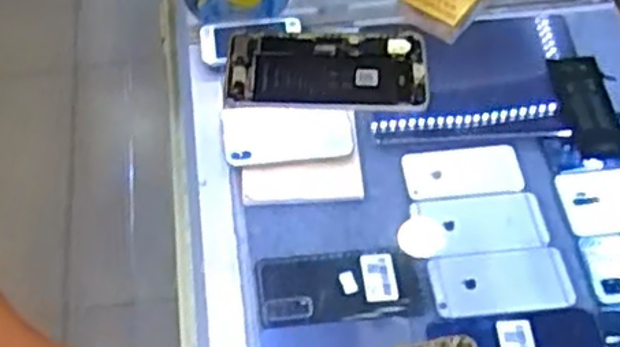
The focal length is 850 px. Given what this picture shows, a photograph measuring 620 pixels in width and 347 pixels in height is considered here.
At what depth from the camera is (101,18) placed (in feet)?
6.64

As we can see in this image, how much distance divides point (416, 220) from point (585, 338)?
7.56 inches

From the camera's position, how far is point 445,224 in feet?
2.98

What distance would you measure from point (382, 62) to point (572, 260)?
13.42 inches

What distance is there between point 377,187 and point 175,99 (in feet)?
1.03

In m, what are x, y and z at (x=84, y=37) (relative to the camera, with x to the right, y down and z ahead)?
(-0.553, -0.332, 2.025)

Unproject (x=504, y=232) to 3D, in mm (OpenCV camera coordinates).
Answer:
(195, 59, 906)

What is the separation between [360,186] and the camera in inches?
36.53

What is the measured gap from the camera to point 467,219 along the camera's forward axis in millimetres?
914

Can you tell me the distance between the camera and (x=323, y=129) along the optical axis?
107.7 cm

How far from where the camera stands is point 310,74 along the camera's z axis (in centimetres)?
68.3

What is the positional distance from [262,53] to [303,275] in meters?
0.27

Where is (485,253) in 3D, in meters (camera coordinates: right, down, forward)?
(0.173, 0.079, 0.892)

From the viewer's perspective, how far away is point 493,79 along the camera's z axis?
1.21 meters

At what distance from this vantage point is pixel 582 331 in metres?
0.85

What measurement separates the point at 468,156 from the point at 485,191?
0.05 m

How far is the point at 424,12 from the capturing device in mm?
696

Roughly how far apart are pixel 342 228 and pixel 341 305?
8.8cm
